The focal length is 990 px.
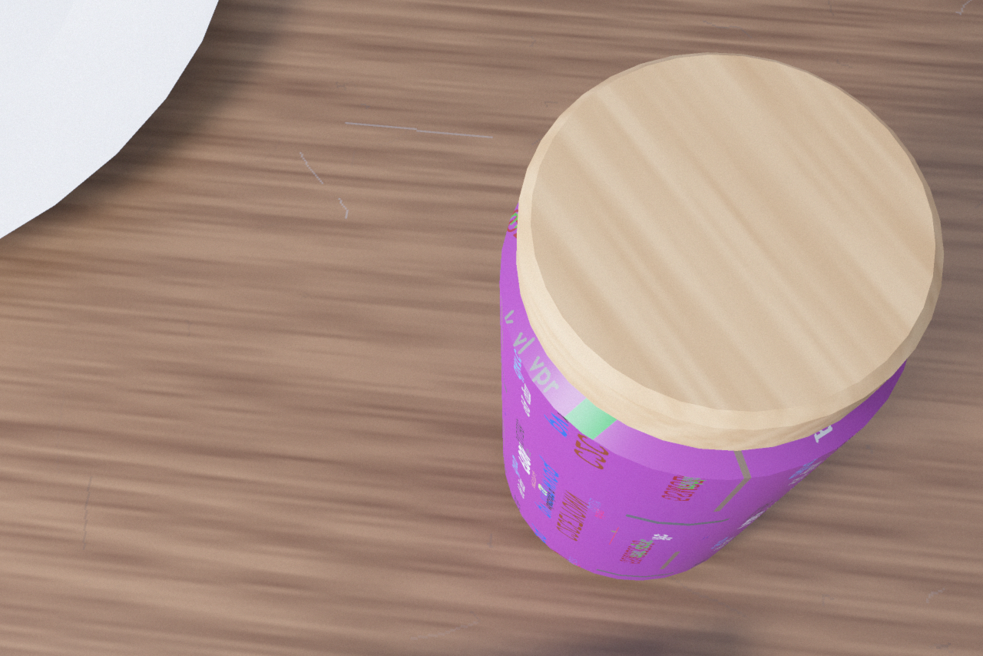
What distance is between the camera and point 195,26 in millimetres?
308

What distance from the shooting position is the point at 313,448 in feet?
0.905

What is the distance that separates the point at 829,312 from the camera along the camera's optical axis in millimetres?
141

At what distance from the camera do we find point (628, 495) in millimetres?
174

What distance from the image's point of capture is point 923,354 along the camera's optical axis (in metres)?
0.283

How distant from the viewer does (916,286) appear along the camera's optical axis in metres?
0.143

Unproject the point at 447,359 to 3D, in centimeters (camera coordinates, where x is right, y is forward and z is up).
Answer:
(-1.3, 28.5, -0.9)

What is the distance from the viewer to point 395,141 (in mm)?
313

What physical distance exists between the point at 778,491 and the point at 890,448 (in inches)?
4.57

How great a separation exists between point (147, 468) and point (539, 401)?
0.154 metres

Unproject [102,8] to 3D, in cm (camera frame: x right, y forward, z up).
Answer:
(-12.7, 32.4, 10.5)

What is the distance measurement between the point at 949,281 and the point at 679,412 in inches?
7.49

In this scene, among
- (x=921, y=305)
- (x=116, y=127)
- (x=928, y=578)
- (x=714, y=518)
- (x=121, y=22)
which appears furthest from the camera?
(x=121, y=22)

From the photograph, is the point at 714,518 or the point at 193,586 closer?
the point at 714,518

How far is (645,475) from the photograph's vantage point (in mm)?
158

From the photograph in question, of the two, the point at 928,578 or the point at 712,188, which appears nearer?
the point at 712,188

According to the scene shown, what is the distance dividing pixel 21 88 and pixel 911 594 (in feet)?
0.994
